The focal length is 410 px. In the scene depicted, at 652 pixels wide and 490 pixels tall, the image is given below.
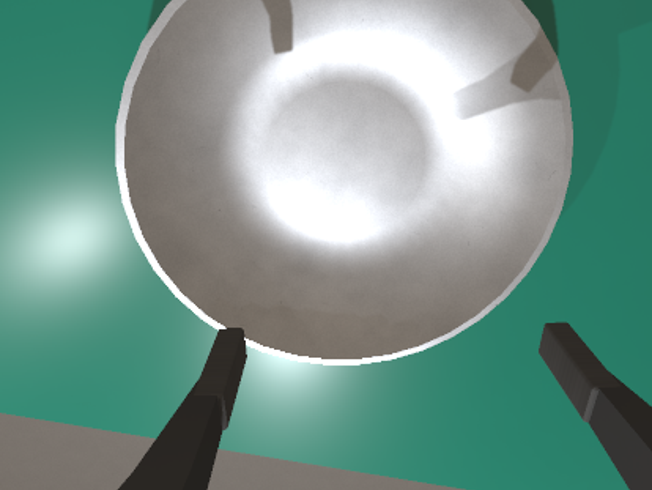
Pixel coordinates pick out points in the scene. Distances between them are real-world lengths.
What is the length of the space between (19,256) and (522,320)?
0.863 feet

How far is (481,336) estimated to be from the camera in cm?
23.2

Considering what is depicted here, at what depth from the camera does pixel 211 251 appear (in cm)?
18.4

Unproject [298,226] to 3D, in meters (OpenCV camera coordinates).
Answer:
(-0.013, -0.010, 0.196)

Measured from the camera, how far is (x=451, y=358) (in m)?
0.24

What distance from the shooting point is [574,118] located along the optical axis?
0.580 feet

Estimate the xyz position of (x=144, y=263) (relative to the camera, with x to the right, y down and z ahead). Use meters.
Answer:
(-0.091, 0.009, 0.209)

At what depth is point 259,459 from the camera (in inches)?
63.42

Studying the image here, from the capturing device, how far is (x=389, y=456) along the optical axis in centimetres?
27.5

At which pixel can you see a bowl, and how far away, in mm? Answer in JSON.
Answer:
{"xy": [344, 142], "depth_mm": 177}

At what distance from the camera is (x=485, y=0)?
5.05 inches

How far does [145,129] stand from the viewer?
0.15 m
